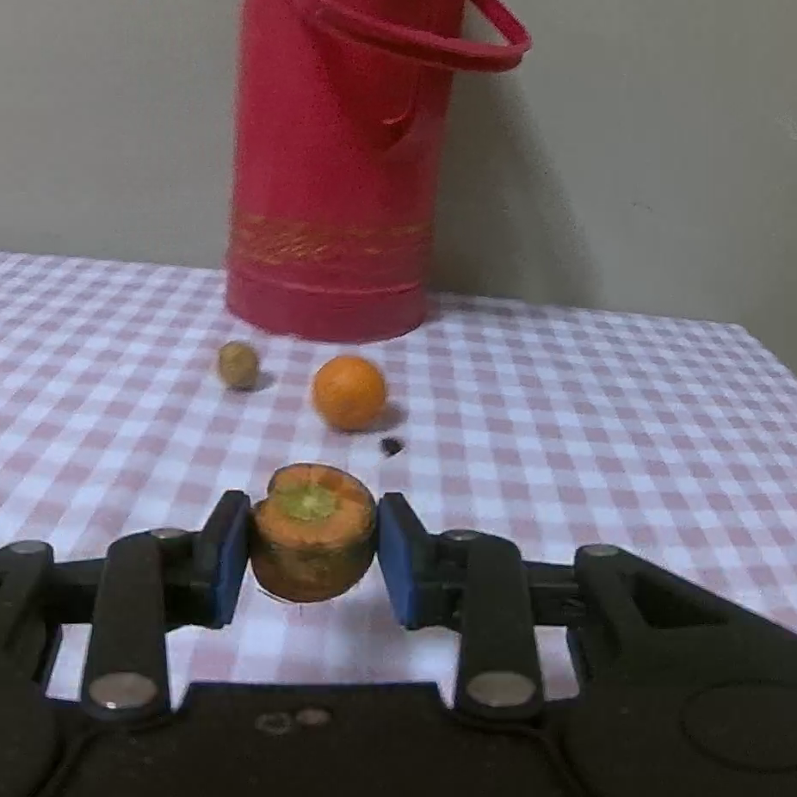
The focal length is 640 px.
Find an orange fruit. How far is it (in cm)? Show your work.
Pixel: (351, 386)
Opposite edges: (323, 366), (375, 418)
Apparent size = sqrt((375 - 323)**2 + (418 - 366)**2) = 74 px
Physical size ~ 3.7 cm
Depth = focal length * physical size / apparent size = 640 * 3.7 / 74 = 32.0 cm
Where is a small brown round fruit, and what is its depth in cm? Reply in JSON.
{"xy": [312, 522], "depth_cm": 13.3}
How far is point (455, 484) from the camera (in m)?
0.299
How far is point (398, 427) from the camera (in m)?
0.343
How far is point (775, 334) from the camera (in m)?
0.541
